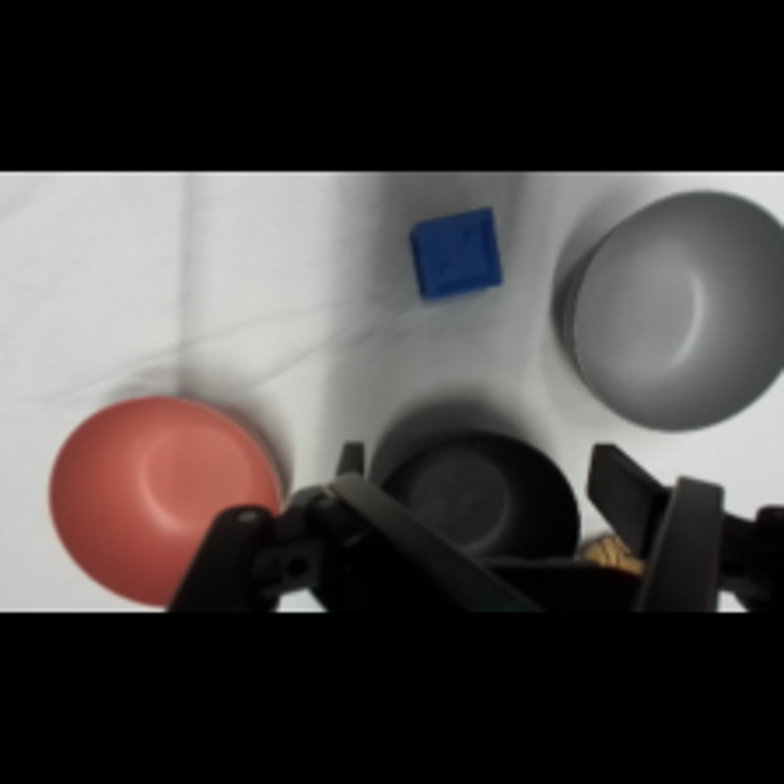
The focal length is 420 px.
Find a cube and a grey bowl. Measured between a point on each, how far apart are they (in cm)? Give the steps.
Cube: pixel (456, 253), depth ≈ 31.2 cm
Grey bowl: pixel (680, 309), depth ≈ 37.1 cm
Difference in the image plane ≈ 20.7 cm
Depth difference = 37.1 − 31.2 = 5.9 cm
Total distance = √(difference in the image plane² + depth difference²) = √(20.7² + 5.9²) = 21.5 cm
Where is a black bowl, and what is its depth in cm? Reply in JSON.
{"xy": [474, 491], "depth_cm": 39.5}
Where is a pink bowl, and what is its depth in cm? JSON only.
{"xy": [162, 495], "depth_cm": 38.2}
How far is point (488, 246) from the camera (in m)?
0.312
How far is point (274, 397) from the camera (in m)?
0.372
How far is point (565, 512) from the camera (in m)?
0.352
